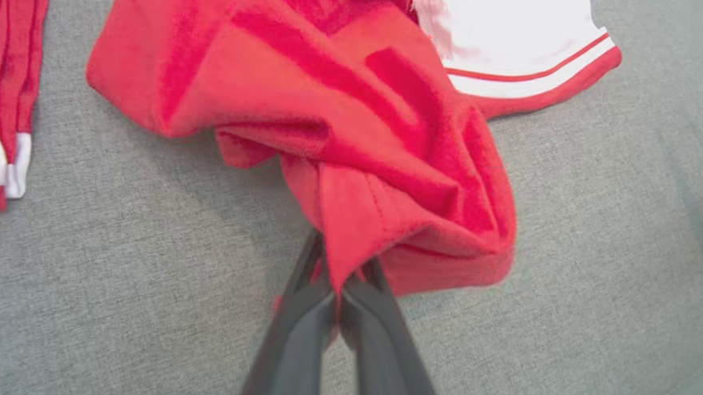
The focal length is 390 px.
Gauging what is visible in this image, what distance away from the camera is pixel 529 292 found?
0.23 m

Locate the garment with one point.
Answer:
[326,80]

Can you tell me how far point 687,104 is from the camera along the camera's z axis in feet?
1.11

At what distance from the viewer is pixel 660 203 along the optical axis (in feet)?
0.93

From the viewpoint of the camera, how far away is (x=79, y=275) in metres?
0.16

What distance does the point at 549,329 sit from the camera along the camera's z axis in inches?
8.85

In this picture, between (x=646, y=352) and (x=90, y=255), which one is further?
(x=646, y=352)

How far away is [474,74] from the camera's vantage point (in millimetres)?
228

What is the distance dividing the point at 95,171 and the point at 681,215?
1.230ft

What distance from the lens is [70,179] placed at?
0.17 m

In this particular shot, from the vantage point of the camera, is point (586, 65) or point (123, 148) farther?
point (586, 65)

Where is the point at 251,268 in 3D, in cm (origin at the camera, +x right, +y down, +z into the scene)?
(-4.7, 3.3, 18.0)

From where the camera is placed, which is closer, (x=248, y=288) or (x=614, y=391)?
(x=248, y=288)

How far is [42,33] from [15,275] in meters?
0.13

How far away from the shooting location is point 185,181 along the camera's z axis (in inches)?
7.25

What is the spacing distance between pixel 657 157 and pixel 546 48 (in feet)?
0.42

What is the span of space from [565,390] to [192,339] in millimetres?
203

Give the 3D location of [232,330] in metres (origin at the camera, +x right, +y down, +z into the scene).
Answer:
(-0.053, 0.059, 0.169)
